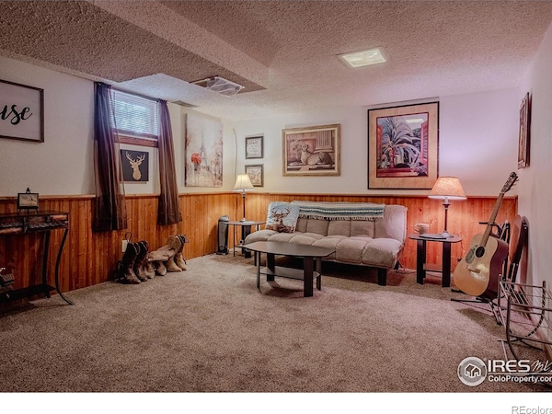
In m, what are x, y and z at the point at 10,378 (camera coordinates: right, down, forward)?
(-1.52, 0.98, 1.94)

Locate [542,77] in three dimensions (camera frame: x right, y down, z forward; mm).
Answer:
(2082, -1011, 2646)

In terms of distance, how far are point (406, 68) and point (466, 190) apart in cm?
188

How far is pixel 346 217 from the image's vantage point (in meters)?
4.74

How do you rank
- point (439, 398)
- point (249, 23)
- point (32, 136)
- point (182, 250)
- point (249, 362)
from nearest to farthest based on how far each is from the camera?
point (439, 398) → point (249, 362) → point (249, 23) → point (32, 136) → point (182, 250)

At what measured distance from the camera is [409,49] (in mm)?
2928

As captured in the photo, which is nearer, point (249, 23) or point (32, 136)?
point (249, 23)

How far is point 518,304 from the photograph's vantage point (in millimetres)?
2047

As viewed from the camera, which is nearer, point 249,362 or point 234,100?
point 249,362

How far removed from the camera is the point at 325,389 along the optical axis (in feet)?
6.01

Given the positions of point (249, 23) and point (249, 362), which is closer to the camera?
point (249, 362)

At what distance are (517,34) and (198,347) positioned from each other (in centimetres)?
333

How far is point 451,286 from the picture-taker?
373 centimetres

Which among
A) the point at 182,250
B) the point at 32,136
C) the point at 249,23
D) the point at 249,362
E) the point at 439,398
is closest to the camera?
the point at 439,398

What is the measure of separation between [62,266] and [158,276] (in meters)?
1.03

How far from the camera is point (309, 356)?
2189 millimetres

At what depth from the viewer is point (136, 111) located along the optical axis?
172 inches

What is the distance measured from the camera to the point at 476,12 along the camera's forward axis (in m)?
2.30

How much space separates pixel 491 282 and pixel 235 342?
6.87ft

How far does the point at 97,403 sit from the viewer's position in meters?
1.72

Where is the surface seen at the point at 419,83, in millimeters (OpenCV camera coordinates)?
(1648, -1425, 3898)

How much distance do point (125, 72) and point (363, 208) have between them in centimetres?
329

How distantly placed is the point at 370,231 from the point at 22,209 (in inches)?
152
